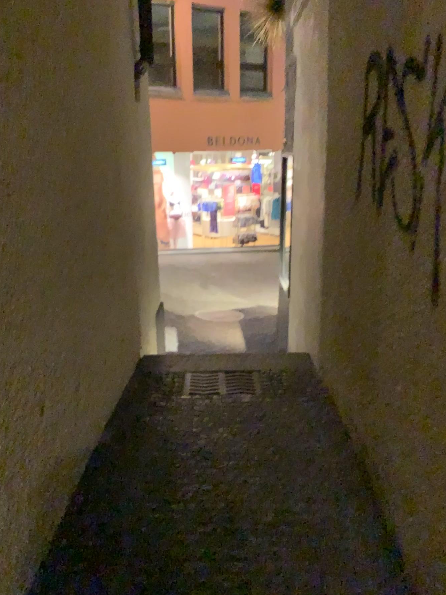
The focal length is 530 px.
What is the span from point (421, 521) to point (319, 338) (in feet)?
7.29

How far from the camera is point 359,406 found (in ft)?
8.11

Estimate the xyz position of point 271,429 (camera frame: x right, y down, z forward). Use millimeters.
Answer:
(268, 727, 2968)

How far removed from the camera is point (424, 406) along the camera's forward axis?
5.42 feet

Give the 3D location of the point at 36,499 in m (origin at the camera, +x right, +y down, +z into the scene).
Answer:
(-0.66, 0.72, 1.90)

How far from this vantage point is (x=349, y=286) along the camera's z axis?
2632 mm

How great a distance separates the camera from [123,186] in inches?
139

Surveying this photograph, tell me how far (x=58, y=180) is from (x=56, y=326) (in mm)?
603

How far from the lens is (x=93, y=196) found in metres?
2.78

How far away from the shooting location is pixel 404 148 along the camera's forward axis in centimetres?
172

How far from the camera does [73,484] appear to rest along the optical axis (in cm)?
237

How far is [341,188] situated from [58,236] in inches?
57.1

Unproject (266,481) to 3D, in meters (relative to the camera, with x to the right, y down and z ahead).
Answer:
(0.20, 0.84, 2.46)

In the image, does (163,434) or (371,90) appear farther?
(163,434)

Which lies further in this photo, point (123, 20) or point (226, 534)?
point (123, 20)

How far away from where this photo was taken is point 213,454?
2.71m

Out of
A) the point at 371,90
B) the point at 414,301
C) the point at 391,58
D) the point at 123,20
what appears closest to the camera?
the point at 414,301

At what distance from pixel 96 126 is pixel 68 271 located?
944mm

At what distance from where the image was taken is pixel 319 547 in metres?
2.03

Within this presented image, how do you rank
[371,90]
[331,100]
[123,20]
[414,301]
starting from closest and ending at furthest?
[414,301] → [371,90] → [331,100] → [123,20]

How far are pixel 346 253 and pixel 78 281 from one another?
4.32ft

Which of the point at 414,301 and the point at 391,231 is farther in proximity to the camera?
the point at 391,231

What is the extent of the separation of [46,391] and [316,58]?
2.77m
